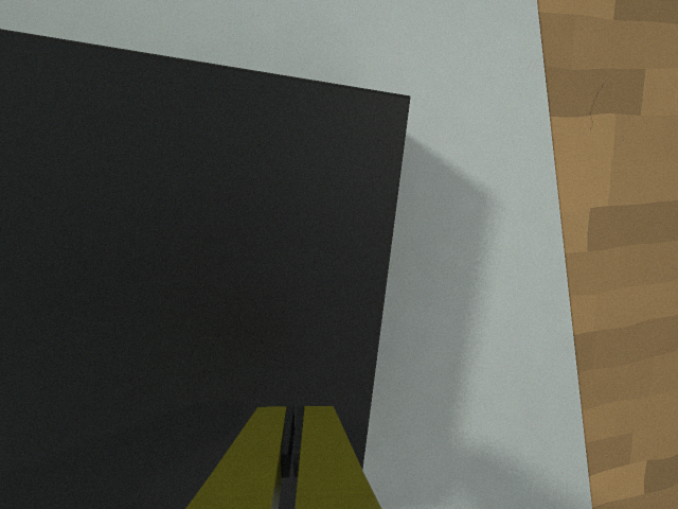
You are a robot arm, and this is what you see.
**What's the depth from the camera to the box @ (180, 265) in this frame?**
12.8 cm.

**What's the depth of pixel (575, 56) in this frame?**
19.2 cm.

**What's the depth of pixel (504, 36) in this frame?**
18.0 cm.

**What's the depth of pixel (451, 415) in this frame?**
20.3 cm.

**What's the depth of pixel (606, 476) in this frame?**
23.8 cm.

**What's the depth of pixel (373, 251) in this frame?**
14.4 cm.

